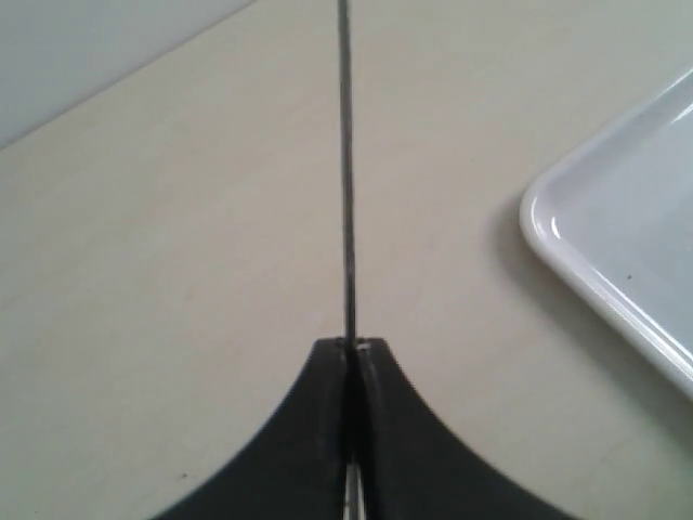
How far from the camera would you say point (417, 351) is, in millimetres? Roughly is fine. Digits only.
242
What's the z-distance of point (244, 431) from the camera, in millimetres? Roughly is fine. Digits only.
233
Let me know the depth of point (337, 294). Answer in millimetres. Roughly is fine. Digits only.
259
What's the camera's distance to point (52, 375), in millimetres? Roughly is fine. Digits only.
254
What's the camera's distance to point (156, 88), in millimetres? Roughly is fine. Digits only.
337
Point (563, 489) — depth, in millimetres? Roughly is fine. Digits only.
210
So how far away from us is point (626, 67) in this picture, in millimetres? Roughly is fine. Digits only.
307
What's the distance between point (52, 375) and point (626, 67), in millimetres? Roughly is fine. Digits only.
343
